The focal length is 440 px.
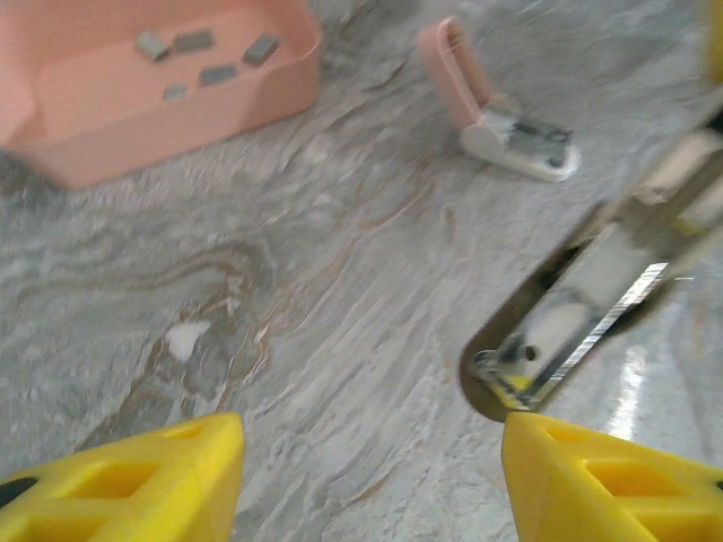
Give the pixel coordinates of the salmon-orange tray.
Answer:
(170, 124)

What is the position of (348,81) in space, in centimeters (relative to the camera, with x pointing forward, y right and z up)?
(29.3, -1.2, 12.6)

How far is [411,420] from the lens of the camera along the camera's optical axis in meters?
0.198

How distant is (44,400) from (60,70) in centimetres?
22.7

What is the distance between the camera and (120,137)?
233mm

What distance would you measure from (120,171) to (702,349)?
0.323 m

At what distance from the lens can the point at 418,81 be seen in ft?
0.960

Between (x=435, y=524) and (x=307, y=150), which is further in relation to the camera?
(x=307, y=150)

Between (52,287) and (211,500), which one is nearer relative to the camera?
(211,500)

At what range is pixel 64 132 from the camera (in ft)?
0.903

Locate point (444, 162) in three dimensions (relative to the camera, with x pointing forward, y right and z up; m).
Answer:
(0.263, 0.046, 0.065)

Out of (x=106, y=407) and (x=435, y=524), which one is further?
(x=106, y=407)

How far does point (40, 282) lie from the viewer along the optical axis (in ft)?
0.758

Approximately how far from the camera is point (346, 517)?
0.181 meters

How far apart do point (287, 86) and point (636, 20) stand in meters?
0.260

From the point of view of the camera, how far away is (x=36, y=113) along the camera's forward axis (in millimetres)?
277

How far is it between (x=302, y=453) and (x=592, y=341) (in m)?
0.133

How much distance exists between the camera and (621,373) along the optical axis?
0.676 feet
